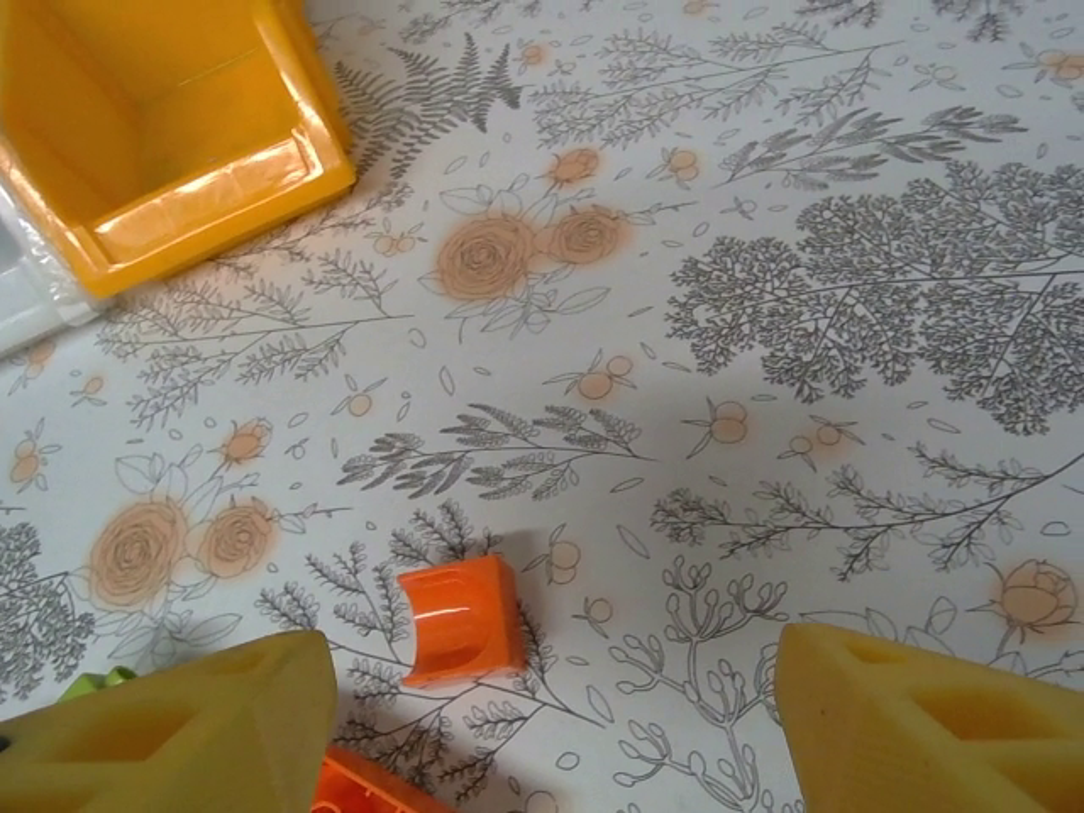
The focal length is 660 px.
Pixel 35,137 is 0.062 metres above the table.
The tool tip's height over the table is 0.106 metres.
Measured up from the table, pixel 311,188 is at 0.028 metres.
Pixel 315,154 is 0.038 metres above the table.
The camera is 0.203 metres above the table.
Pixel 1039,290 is 0.000 metres above the table.
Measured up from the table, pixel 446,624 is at 0.016 metres.
